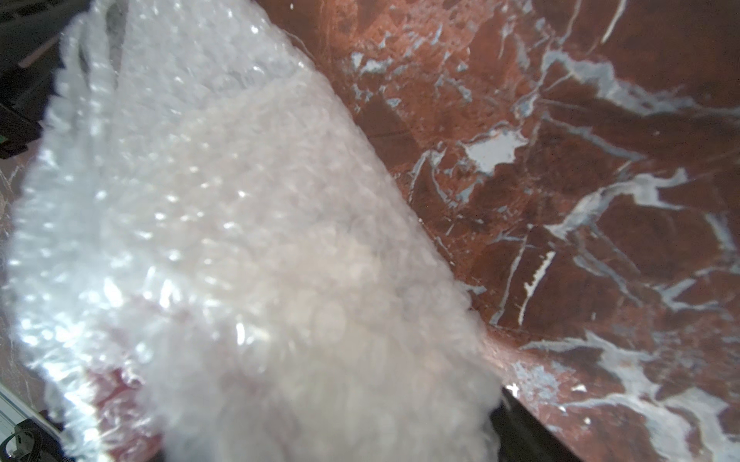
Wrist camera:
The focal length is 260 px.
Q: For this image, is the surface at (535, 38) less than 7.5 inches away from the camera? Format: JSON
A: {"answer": true}
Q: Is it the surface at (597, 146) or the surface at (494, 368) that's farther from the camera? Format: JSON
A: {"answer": "surface at (494, 368)"}
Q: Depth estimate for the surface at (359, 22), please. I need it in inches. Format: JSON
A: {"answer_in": 4.6}
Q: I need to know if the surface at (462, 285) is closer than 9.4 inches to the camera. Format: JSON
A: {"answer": true}
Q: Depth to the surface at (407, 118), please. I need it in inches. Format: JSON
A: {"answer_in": 4.5}
